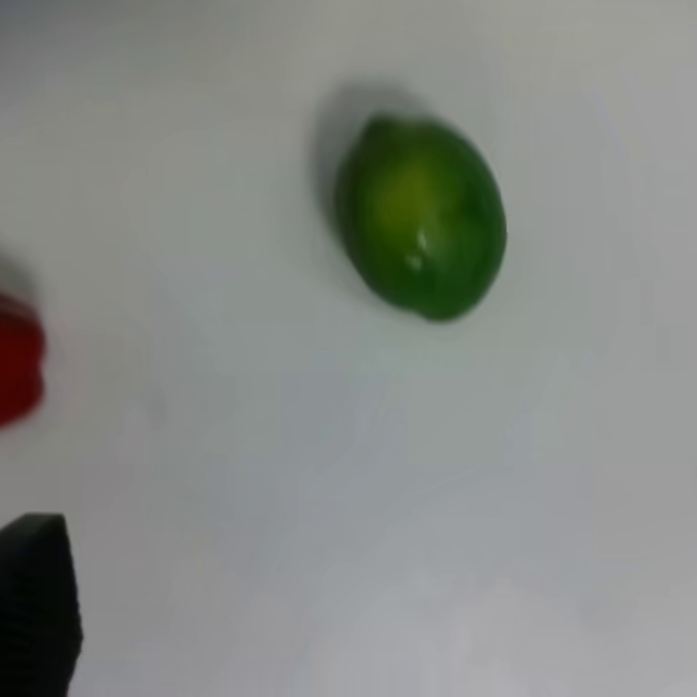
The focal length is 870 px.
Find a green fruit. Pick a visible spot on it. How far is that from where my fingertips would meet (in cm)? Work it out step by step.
Where the fingertips would meet: pixel (438, 578), depth ≈ 12.0 cm
Green fruit: pixel (420, 214), depth ≈ 32.2 cm
Forward = object depth − fingertip depth = 32.2 − 12.0 = 20.2 cm
Right of the fingertips ≈ 0.1 cm
Down from the fingertips ≈ -8.2 cm
Distance = √(forward² + right² + down²) = √(20.2² + 0.1² + (-8.2)²) = 21.8 cm
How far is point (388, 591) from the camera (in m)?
0.389
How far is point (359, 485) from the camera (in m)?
0.386
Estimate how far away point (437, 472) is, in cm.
39.2
